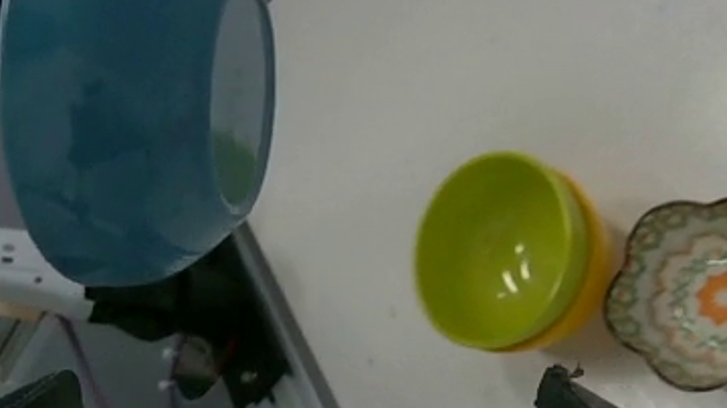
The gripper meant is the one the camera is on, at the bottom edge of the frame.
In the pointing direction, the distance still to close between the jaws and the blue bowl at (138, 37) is 8 centimeters.
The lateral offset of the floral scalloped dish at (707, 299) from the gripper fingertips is 20 centimeters right.
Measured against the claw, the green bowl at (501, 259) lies right.
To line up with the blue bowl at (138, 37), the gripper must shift left.
